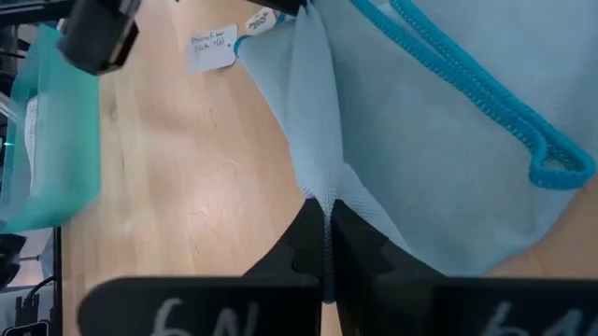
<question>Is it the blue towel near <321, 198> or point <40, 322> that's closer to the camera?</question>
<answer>the blue towel near <321, 198></answer>
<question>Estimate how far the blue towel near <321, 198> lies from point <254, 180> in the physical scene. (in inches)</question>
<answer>around 4.3 inches</answer>
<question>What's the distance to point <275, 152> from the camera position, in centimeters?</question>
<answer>around 20.1 centimeters</answer>
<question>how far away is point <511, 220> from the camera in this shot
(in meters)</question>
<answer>around 0.114 meters</answer>
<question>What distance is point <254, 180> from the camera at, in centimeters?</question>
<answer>around 21.0 centimeters</answer>
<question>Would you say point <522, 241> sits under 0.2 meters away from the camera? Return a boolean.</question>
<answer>true</answer>
